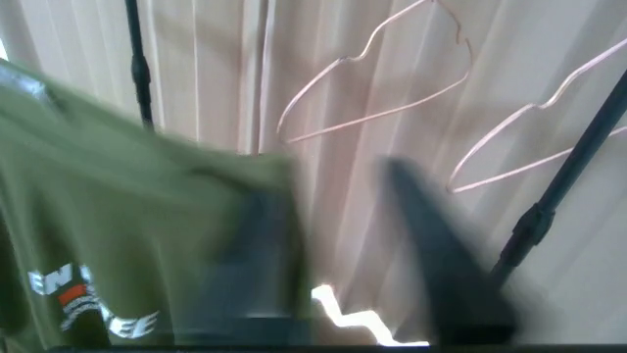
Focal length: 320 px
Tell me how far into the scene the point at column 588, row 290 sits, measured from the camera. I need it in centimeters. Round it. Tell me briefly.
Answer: The point at column 588, row 290 sits about 80 centimetres away.
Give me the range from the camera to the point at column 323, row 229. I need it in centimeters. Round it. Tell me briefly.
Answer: I'd estimate 99 centimetres.
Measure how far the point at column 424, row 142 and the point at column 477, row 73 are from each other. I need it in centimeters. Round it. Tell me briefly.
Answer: Around 18 centimetres.
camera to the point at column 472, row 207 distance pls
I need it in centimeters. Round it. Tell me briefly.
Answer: Around 78 centimetres.
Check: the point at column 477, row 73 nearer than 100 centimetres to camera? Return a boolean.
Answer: True
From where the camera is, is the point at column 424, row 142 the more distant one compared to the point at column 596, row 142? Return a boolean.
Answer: True
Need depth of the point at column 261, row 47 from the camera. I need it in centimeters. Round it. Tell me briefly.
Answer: Approximately 74 centimetres.
